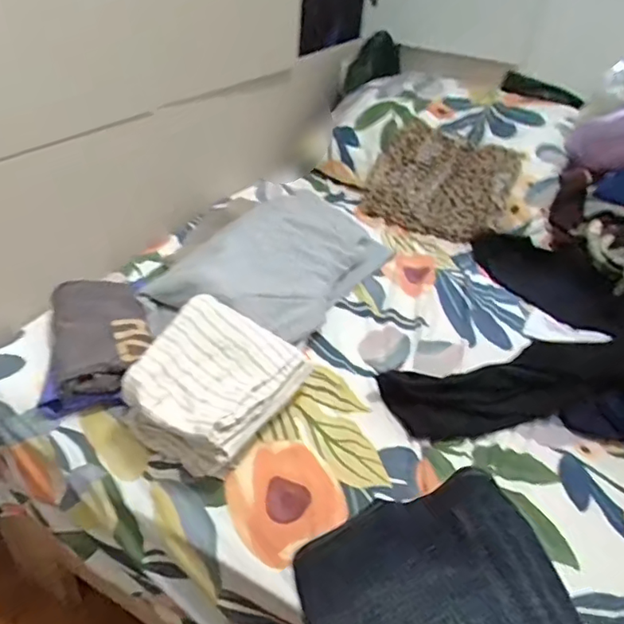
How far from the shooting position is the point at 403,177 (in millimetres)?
1238

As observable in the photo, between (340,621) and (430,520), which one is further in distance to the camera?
(430,520)

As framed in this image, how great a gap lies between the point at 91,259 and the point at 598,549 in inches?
48.27

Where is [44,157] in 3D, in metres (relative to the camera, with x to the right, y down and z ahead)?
(-0.604, -0.349, 1.283)

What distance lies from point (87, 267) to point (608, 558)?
1246 mm

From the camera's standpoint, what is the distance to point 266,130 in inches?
51.38

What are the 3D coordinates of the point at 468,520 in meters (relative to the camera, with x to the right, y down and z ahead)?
(0.128, 0.171, 0.467)

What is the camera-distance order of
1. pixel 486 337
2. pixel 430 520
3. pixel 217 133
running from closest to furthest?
pixel 430 520
pixel 486 337
pixel 217 133

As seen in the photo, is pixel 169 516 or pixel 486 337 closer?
pixel 169 516

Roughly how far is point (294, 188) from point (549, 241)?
560 mm

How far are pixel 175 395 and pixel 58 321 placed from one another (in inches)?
9.81

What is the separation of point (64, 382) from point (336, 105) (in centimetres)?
98.8

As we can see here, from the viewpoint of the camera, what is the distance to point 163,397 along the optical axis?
679 millimetres

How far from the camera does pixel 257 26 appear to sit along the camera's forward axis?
3.859 feet

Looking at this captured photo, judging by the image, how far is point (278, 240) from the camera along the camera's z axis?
102.5 cm

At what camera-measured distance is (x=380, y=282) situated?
1.062m

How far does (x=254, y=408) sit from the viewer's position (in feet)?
2.257

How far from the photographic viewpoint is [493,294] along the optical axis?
40.77 inches

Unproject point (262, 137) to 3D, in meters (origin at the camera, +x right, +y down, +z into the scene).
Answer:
(-0.115, -0.402, 1.310)

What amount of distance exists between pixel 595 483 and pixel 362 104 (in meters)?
0.984

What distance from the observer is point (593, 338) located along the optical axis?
908 millimetres

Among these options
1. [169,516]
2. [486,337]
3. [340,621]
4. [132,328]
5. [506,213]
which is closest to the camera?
[340,621]

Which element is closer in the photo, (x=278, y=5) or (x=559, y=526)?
(x=559, y=526)
